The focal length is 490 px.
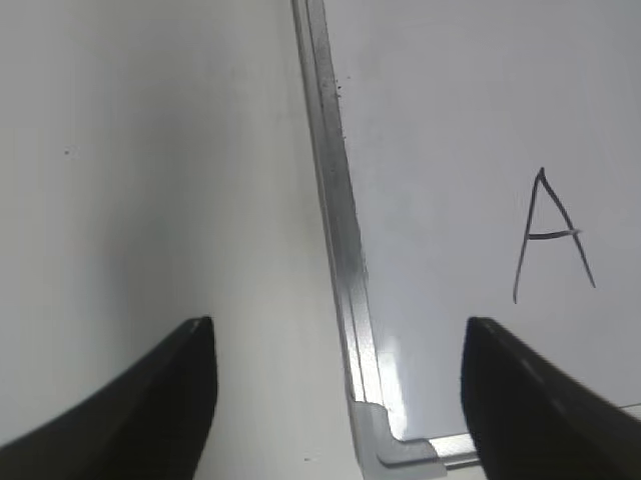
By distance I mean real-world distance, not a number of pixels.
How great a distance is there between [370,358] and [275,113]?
0.162 meters

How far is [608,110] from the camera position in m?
0.321

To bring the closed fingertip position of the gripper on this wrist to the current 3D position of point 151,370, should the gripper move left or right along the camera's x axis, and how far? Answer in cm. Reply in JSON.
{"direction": "left", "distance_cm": 3.4}

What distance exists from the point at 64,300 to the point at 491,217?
26.2 cm

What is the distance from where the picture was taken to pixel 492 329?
10.7cm

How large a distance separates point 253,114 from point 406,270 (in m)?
0.136

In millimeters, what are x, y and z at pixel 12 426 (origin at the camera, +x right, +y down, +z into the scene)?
(-175, 116, 282)

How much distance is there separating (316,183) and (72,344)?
0.565 ft

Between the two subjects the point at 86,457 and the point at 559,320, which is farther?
the point at 559,320

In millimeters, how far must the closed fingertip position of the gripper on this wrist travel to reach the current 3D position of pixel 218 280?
190

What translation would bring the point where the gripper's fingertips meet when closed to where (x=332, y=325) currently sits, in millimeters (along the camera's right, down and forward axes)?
(4, 26, 179)

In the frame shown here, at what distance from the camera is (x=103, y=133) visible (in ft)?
1.001

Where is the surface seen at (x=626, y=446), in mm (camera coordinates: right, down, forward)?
(42, 31, 68)

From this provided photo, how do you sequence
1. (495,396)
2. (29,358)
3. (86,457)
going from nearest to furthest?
(86,457) → (495,396) → (29,358)

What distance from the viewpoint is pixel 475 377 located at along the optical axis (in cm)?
10.8

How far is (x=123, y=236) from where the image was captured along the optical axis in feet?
0.979

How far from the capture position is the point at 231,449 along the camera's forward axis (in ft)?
0.943

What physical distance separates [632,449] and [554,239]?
0.264m

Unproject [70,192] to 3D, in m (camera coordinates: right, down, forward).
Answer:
(-0.151, -0.019, 0.300)

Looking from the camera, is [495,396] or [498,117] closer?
[495,396]

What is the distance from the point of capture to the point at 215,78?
12.33 inches

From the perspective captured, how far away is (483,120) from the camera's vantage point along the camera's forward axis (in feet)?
1.036

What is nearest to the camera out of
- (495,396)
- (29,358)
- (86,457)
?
(86,457)

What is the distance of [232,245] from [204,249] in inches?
0.67

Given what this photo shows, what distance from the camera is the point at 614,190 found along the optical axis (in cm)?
31.5

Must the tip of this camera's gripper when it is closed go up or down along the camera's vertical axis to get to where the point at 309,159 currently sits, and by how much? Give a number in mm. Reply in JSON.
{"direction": "up", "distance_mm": 76}

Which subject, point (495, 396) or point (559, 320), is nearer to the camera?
point (495, 396)
